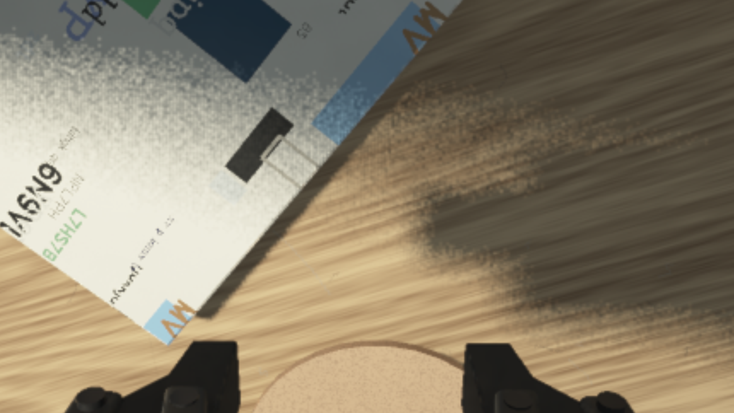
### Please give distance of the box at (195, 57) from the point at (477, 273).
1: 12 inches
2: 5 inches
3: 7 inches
2: 5 inches

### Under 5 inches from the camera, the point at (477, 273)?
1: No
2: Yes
1: No

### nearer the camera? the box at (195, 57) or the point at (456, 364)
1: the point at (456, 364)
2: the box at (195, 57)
2: the box at (195, 57)

